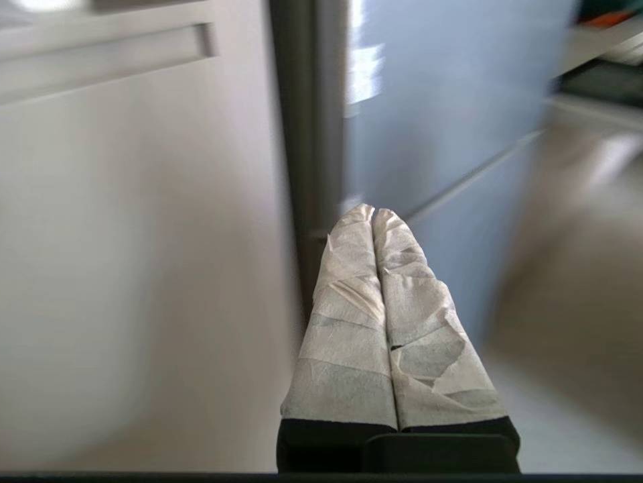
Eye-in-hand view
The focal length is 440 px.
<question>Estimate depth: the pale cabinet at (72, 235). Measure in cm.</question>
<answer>I'd say 39.0 centimetres.</answer>
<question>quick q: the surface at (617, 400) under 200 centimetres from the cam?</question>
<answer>Yes.</answer>
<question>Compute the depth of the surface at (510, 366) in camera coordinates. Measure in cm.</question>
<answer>Maybe 137.6 centimetres.</answer>
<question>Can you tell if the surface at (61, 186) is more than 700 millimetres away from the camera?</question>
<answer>No.</answer>
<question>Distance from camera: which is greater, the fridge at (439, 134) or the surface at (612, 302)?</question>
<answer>That's the surface at (612, 302).</answer>
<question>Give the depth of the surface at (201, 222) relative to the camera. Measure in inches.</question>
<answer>It's 19.2 inches away.</answer>
